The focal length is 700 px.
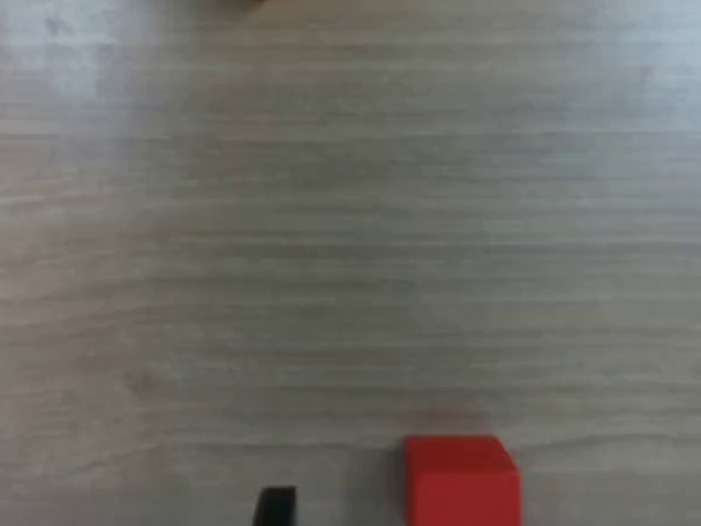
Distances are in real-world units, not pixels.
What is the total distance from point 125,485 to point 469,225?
116 millimetres

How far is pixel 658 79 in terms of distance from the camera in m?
0.190

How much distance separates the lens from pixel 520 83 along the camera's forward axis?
18.9 cm

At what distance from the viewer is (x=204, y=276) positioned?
0.189m

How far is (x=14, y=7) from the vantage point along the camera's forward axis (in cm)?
18.3

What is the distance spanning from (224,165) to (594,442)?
12.6cm

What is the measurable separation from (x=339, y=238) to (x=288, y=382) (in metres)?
0.041

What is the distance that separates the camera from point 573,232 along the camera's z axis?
192 millimetres

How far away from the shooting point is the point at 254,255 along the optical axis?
0.189 metres

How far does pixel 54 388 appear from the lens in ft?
0.620

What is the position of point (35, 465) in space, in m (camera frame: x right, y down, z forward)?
(-0.084, 0.054, 0.190)

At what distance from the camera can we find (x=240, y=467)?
0.192 metres

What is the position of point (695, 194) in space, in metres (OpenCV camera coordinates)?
(0.094, -0.019, 0.193)

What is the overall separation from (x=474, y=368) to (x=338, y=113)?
7.8 centimetres

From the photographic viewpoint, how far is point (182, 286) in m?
0.189

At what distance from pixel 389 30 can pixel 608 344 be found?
0.103 metres

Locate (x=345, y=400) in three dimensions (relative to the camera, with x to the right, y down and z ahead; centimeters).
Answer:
(-0.1, 3.8, 19.2)

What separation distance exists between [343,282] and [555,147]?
0.068 meters
